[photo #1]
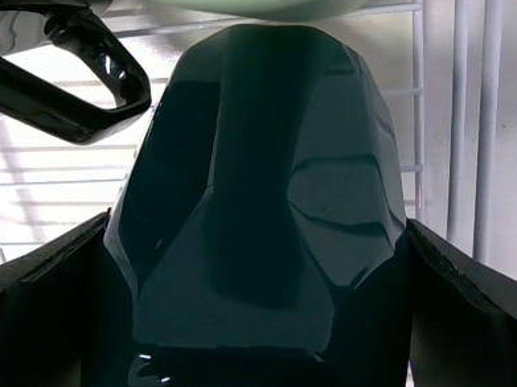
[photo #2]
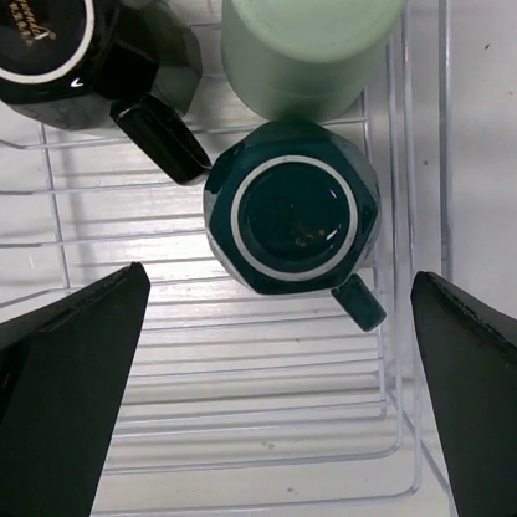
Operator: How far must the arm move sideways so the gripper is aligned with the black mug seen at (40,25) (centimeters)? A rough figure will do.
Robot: 9 centimeters to the left.
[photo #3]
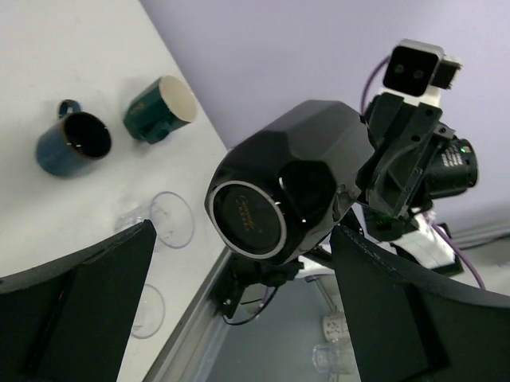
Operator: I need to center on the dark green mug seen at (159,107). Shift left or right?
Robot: Left.
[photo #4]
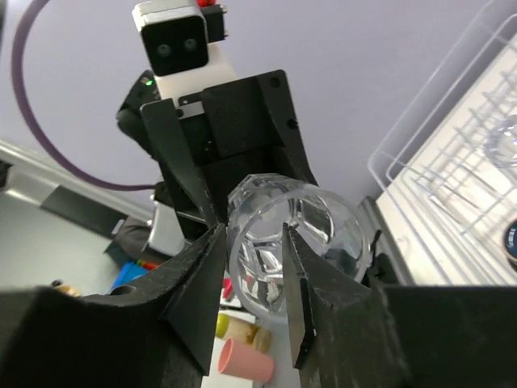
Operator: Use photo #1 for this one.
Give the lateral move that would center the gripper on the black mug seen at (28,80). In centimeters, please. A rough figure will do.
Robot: 5 centimeters to the left.
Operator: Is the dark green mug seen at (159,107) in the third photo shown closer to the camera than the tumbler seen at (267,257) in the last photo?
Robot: Nope.
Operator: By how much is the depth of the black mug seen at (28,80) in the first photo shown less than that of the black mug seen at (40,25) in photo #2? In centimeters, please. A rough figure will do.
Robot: 5 centimeters.
